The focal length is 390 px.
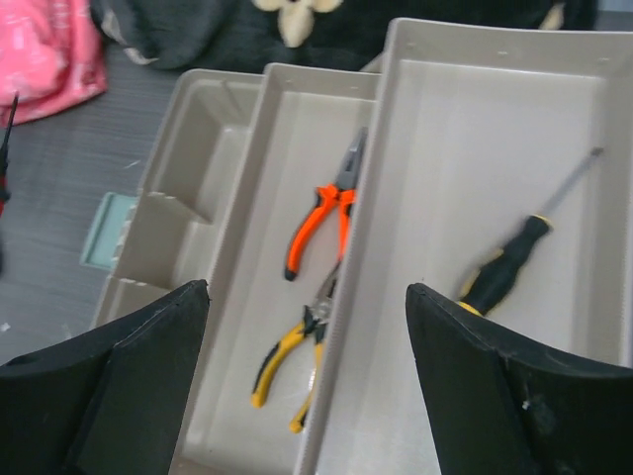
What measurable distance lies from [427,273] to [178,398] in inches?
7.98

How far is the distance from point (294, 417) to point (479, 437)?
10.43 inches

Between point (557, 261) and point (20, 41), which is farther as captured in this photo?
point (20, 41)

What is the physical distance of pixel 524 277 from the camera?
26.5 cm

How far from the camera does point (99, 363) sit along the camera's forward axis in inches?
2.93

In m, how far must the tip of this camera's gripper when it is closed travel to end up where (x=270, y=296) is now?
0.215

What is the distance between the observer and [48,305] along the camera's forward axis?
0.544 metres

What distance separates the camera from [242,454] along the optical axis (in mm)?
328

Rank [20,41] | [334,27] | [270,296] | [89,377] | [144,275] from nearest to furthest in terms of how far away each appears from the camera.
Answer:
[89,377] < [270,296] < [334,27] < [144,275] < [20,41]

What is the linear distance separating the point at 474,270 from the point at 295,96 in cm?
25.6

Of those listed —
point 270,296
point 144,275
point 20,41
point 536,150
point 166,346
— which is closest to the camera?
point 166,346

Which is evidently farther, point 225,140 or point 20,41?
point 20,41

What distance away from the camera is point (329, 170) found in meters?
0.380

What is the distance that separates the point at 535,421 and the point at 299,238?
294 mm

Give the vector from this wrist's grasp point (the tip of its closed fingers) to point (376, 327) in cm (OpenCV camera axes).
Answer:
(4.8, 4.2, 12.4)

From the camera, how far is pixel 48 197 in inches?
23.30

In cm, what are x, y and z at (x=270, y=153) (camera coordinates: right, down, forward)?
(-4.1, -9.0, 39.6)

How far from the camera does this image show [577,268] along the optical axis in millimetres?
260

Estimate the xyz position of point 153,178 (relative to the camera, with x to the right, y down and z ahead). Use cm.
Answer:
(-18.2, -7.3, 44.9)

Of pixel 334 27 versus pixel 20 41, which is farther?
pixel 20 41

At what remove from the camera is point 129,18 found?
1.601 feet

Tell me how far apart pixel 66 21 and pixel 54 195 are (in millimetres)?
277

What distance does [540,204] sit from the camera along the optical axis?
275mm

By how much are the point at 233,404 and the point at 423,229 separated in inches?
8.68

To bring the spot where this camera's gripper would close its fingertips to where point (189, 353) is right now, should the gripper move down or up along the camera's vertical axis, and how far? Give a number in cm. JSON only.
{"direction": "down", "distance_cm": 1.9}

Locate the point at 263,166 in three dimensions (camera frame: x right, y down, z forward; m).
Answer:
(-0.048, -0.076, 0.392)

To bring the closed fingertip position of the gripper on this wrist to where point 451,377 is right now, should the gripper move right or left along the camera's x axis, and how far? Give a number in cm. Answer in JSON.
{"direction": "right", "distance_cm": 3.9}
